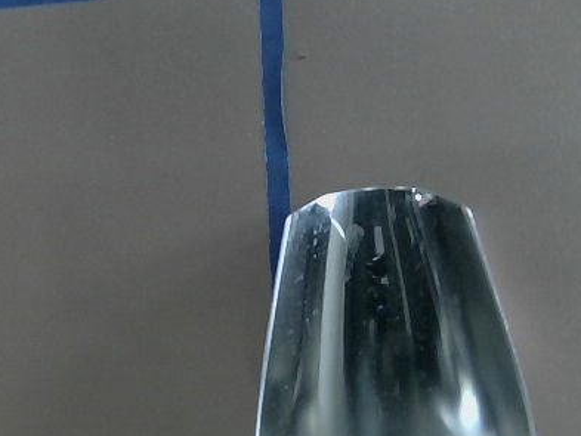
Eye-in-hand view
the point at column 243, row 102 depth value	11.6 inches.
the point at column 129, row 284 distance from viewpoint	11.6 inches.
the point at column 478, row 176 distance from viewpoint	11.2 inches.
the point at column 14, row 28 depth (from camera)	12.0 inches.
